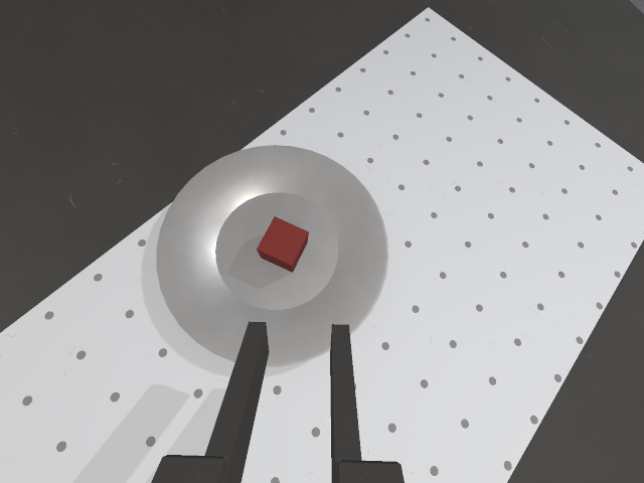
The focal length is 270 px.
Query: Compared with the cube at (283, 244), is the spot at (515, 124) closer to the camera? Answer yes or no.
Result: no
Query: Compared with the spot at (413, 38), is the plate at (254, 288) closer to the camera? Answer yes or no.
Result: yes
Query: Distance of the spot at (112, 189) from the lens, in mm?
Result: 224 mm
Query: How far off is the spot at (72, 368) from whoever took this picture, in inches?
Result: 7.2 in
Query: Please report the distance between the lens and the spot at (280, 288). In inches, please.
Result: 8.1 in
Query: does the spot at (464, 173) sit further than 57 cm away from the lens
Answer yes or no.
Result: no
